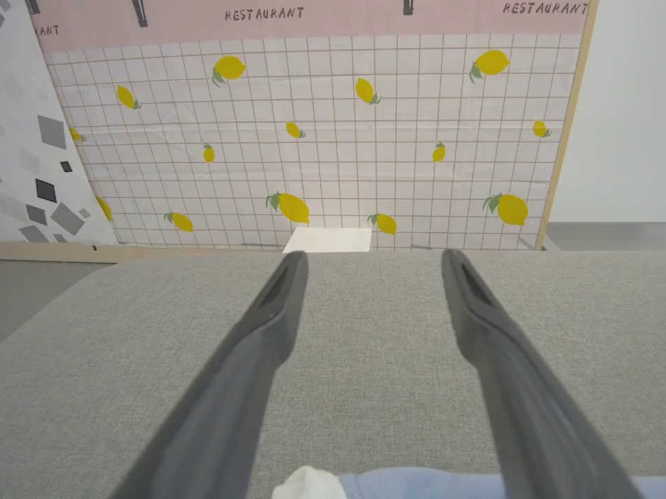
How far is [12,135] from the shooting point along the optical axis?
0.882 metres

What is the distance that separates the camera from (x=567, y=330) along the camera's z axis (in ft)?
0.895

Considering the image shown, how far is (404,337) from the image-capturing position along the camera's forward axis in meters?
0.284

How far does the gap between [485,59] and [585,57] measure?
7.65 inches

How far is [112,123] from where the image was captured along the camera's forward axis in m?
0.835

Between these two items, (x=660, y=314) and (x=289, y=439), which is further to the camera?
(x=660, y=314)

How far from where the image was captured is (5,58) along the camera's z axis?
77.9 cm

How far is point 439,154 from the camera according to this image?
0.756 metres

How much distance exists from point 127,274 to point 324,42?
0.563 m

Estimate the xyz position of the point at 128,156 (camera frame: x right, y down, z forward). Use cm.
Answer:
(-50.7, -23.2, 87.6)

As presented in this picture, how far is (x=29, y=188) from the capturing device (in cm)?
96.5

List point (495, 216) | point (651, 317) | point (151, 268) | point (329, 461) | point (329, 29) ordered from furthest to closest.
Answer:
1. point (495, 216)
2. point (329, 29)
3. point (151, 268)
4. point (651, 317)
5. point (329, 461)

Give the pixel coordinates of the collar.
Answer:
[307,486]

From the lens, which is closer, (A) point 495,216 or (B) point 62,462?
(B) point 62,462

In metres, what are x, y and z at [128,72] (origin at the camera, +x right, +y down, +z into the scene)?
(-0.451, -0.392, 0.765)

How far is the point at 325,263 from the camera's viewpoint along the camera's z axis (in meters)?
0.398

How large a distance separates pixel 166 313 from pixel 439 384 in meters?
0.261

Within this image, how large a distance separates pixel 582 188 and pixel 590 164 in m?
0.072
